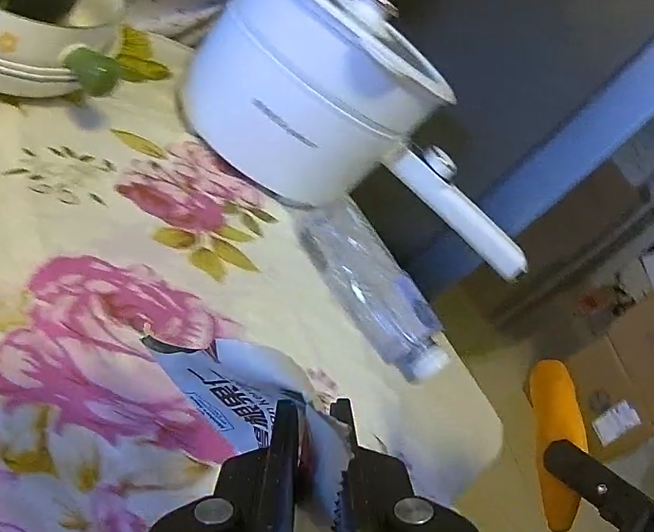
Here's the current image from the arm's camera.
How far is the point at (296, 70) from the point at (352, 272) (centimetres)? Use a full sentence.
The distance from the point at (296, 70) to the point at (352, 272) is 17.8 cm.
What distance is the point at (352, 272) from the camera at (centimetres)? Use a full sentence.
The z-distance from the camera to the point at (352, 272) is 42.5 cm.
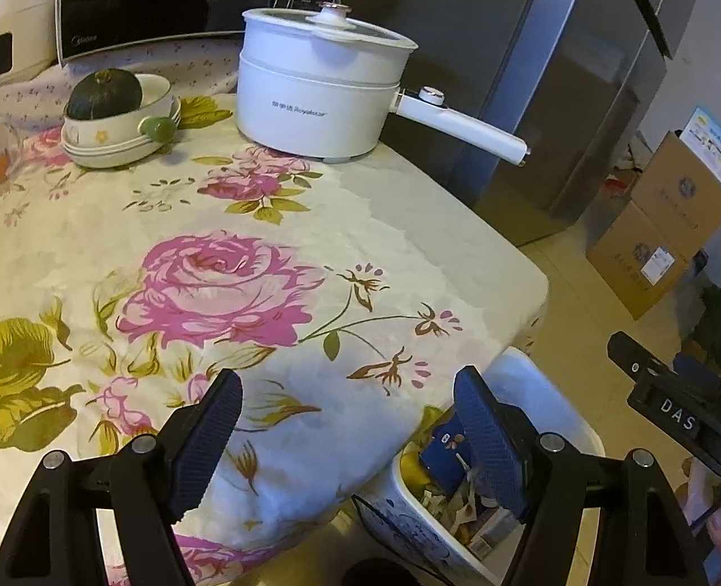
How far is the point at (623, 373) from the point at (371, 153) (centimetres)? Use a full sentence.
The distance from the point at (623, 373) to the point at (371, 153) is 95.0 cm.
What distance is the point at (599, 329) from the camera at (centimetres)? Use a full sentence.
The z-distance from the camera to the point at (599, 329) is 88.4 cm.
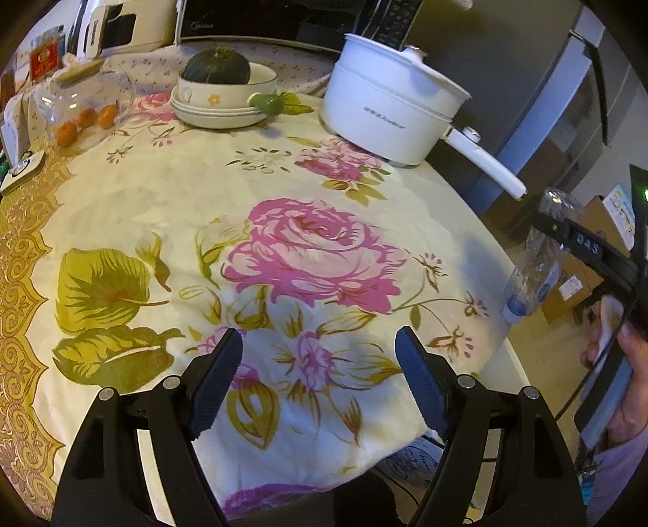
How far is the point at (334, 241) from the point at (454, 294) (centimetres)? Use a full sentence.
The distance from the point at (334, 241) to the point at (454, 294) is 15.1 cm.
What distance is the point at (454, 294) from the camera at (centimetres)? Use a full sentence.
The z-distance from the camera to the point at (454, 294) is 25.4 cm.
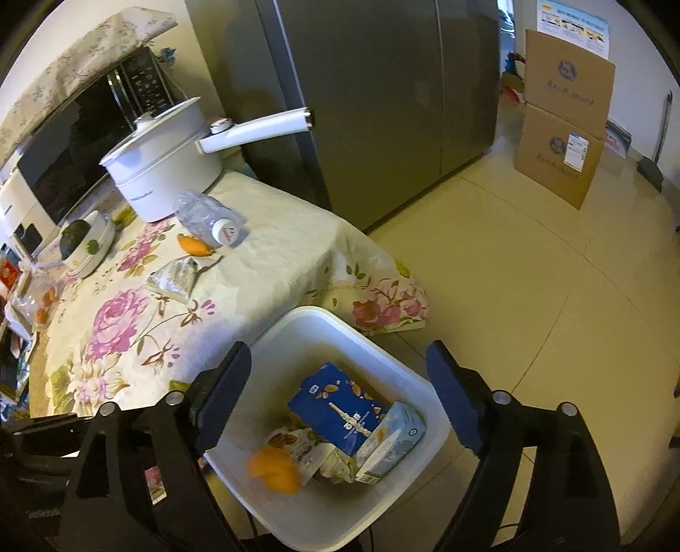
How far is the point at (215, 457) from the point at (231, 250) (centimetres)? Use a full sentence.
The distance from the point at (215, 457) to the point at (231, 250) is 25.8 cm.
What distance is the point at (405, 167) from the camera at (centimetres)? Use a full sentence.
The z-distance from the camera to the point at (405, 167) is 62.2 cm.
